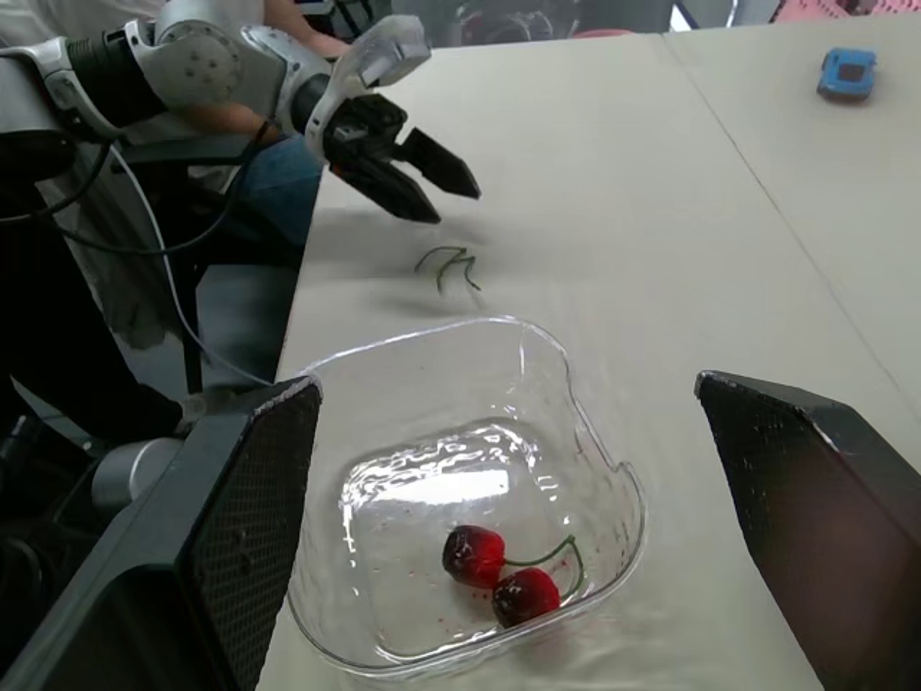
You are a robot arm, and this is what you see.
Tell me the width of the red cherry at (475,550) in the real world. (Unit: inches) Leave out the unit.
1.1
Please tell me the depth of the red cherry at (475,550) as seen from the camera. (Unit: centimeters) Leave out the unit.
26.9
